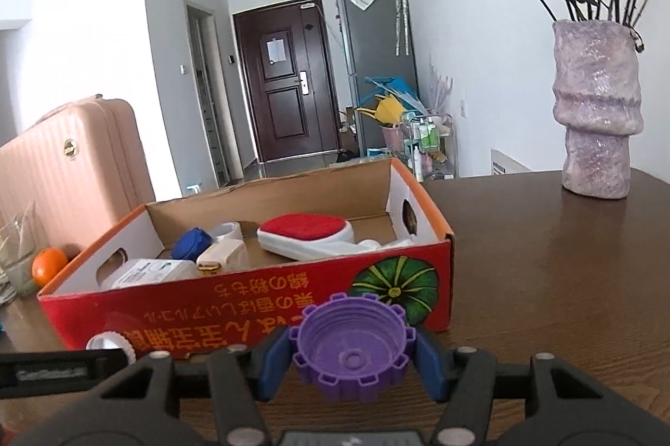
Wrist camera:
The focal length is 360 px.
Q: Printed on a clear overhead transparency and flipped over, which side of the purple toothed cap at 352,345 would the lilac vase at 596,88 show up on, left or right?
A: Left
Q: Picture a shutter sliding down over the image from the top. Which gets covered first: the lilac vase at 596,88 or the purple toothed cap at 352,345?
A: The lilac vase
Q: The box at 183,318 would end up on which side, right or left, if the picture were turned through 360°?
A: Left
Q: If the purple toothed cap at 352,345 and the lilac vase at 596,88 were towed in a line straight toward the camera, would the purple toothed cap at 352,345 be in front?
A: Yes
Q: In the OpenGL convention, where the camera looks down the negative z axis, which object has a z value nearer to zero, the lilac vase at 596,88 or the purple toothed cap at 352,345?
A: The purple toothed cap
Q: To list the lilac vase at 596,88 ahead of the purple toothed cap at 352,345 when naming things across the image from one edge to the other, which edge, left or right, do you begin at?
A: Right
